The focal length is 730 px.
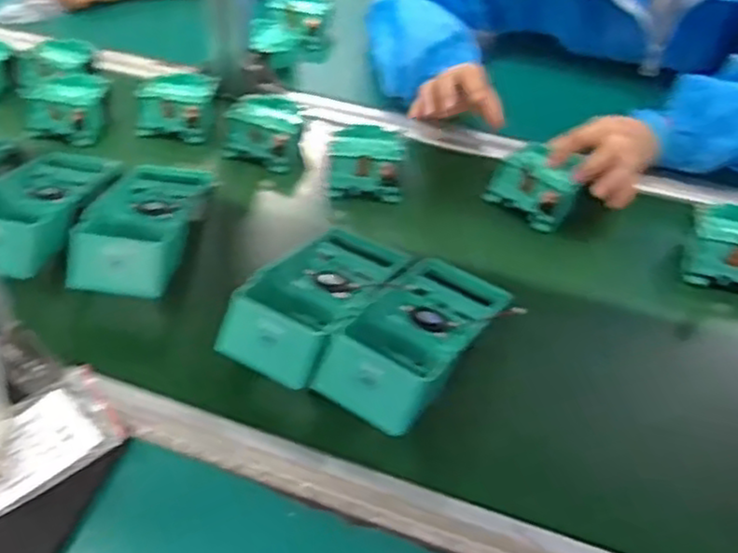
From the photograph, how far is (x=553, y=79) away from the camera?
3.245ft

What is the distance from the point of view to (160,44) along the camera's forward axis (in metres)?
1.023

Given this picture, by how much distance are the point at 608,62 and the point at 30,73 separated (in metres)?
0.691

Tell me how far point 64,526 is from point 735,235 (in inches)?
23.07

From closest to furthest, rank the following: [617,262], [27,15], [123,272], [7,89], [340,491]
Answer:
[340,491], [123,272], [617,262], [7,89], [27,15]

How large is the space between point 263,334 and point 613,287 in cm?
31.8

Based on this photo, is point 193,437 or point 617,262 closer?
point 193,437

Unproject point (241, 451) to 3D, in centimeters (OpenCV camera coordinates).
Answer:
(-9.3, 12.6, 51.3)

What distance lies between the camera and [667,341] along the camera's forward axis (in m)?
0.631

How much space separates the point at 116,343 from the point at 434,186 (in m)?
0.342

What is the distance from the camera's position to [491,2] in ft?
2.984

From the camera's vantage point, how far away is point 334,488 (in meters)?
0.500

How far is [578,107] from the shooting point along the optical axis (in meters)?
0.990

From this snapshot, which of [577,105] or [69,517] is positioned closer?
[69,517]

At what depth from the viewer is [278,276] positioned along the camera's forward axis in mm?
590

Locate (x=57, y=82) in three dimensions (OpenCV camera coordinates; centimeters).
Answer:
(-35.0, -21.8, 78.5)

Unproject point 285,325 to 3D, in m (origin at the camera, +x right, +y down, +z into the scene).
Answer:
(-0.063, 0.037, 0.537)

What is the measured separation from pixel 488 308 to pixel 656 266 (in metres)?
0.173

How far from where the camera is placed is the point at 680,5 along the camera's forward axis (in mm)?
831

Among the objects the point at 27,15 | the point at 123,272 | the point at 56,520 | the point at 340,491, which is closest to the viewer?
the point at 56,520

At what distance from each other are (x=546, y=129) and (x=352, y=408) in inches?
25.70

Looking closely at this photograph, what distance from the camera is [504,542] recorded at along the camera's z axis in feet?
1.591

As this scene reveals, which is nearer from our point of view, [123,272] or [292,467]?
[292,467]
